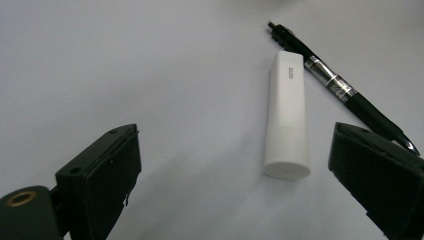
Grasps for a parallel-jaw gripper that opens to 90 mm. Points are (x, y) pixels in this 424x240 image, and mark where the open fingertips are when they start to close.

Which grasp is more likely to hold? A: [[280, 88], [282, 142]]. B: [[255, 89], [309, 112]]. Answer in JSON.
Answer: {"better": "B", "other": "too_narrow"}

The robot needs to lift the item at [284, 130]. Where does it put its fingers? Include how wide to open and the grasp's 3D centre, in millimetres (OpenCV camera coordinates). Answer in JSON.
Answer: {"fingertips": [[249, 107], [312, 118]], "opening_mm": 44, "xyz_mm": [47, -5, 147]}

